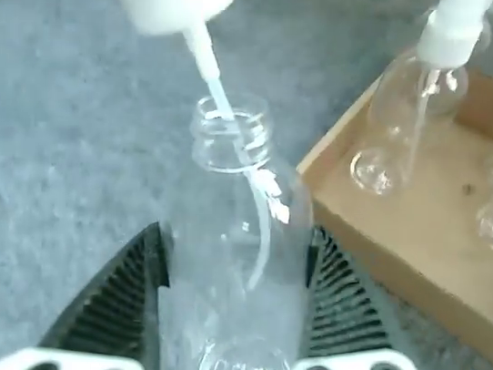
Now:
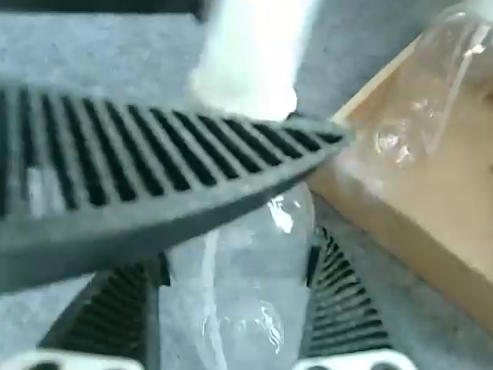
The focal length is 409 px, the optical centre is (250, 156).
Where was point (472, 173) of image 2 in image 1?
[446, 196]
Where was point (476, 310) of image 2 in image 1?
[458, 331]
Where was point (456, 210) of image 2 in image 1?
[434, 234]
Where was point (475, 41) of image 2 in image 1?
[429, 82]
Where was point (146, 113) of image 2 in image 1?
moved
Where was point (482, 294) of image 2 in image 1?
[461, 317]
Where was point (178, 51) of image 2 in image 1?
[160, 99]
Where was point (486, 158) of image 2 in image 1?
[459, 179]
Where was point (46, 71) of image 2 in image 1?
[34, 129]
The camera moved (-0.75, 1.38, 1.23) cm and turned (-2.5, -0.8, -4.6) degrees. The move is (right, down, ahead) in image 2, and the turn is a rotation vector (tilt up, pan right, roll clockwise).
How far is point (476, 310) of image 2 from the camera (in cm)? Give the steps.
Same point in image 1: (458, 331)
Lens distortion: small
Without the rotation = (458, 331) rotated by (2.5, 0.8, 4.6) degrees = (447, 327)
Parallax in x = 447 - 476 = -29 px
Pixels from centre = 447 - 250 = 197 px
Depth = (focal length × move right - pixels from centre × move ahead) / parallax = (409 × (-0.75) - 197 × 1.23) / (-29) = (-306.75 - 242.31) / (-29) = -549.06 / (-29) = 18.9 cm
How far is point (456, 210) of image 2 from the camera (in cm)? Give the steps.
Same point in image 1: (434, 234)
Lens distortion: small
Without the rotation = (434, 234) rotated by (2.5, 0.8, 4.6) degrees = (433, 231)
Parallax in x = 433 - 456 = -23 px
Pixels from centre = 433 - 250 = 183 px
Depth = (focal length × move right - pixels from centre × move ahead) / parallax = (409 × (-0.75) - 183 × 1.23) / (-23) = (-306.75 - 225.09) / (-23) = -531.84 / (-23) = 23.1 cm
